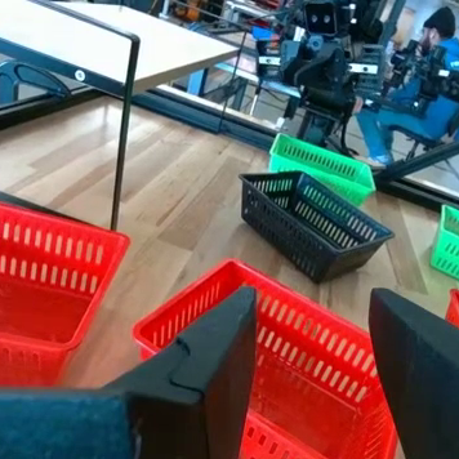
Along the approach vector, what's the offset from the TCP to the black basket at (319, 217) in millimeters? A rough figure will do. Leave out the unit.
424

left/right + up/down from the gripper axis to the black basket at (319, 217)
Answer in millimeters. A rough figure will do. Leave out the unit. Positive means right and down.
[36, 108]

